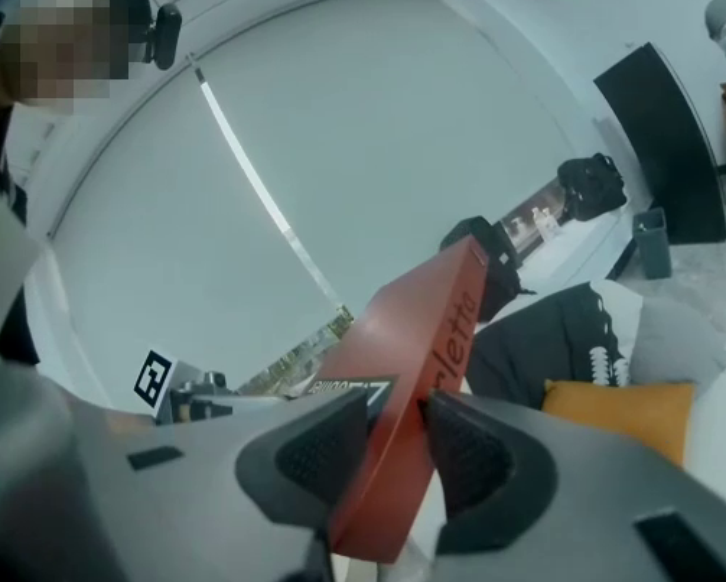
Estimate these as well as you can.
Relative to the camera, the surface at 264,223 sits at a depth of 901 millimeters.
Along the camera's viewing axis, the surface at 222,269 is 911 millimeters out.
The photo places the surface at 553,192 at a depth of 957 millimeters.
